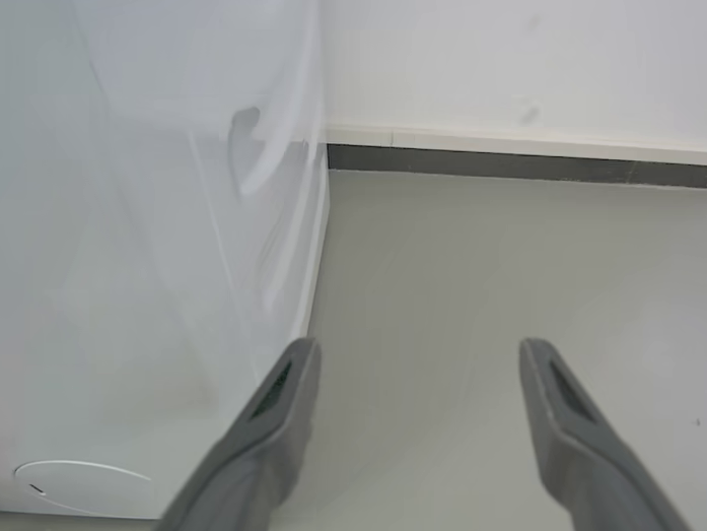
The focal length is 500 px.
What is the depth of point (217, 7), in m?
0.245
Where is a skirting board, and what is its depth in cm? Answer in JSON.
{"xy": [537, 151], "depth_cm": 80.3}
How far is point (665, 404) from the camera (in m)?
0.560
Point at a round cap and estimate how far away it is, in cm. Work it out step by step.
Position in the image: (68, 482)
Edges: (14, 481), (155, 495)
Apparent span = sqrt((155 - 14)^2 + (495 - 481)^2) = 142 px
Real span ≈ 9.8 cm
Distance from the camera = focal length * real span / apparent span = 500 * 9.8 / 142 = 34.5 cm
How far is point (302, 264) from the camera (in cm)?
53.9
